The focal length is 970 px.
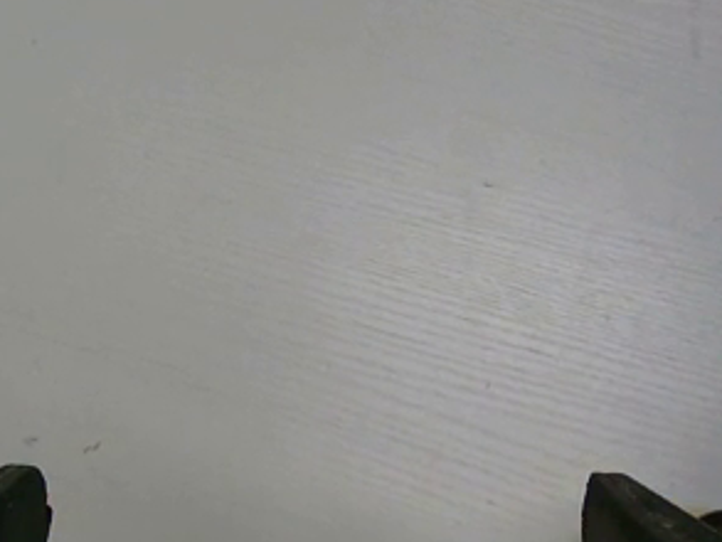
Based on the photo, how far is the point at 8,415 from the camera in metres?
0.394

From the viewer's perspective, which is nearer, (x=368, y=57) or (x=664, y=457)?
(x=664, y=457)

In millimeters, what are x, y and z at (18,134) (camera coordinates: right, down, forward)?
(-149, -59, 426)

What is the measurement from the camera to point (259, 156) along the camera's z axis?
16.60 inches

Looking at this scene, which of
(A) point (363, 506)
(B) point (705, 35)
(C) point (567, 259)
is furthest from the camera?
(B) point (705, 35)

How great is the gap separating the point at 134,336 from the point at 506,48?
7.97 inches

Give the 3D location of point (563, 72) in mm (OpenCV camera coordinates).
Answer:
(87, -84, 431)

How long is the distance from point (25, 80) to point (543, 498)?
0.936 ft

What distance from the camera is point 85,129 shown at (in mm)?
426

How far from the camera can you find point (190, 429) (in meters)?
0.392

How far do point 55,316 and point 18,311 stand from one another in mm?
16

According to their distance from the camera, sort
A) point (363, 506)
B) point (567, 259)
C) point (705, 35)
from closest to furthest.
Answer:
point (363, 506) < point (567, 259) < point (705, 35)

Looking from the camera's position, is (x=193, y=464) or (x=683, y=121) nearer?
(x=193, y=464)

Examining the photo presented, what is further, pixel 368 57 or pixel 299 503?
pixel 368 57

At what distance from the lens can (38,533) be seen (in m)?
0.145

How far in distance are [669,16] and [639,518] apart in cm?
36.4

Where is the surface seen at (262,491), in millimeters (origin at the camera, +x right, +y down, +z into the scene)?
(-40, 90, 385)

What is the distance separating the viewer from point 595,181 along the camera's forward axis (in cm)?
41.9

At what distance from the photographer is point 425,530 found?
14.99 inches

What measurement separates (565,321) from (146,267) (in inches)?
6.95

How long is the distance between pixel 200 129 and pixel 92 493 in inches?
6.35

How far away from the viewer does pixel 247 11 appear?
43.9cm

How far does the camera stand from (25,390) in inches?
15.60
